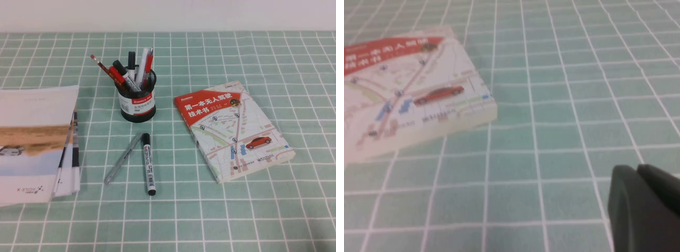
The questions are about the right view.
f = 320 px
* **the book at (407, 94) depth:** 376 millimeters
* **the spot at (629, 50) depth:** 448 millimeters
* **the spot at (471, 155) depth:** 316 millimeters
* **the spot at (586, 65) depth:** 427 millimeters
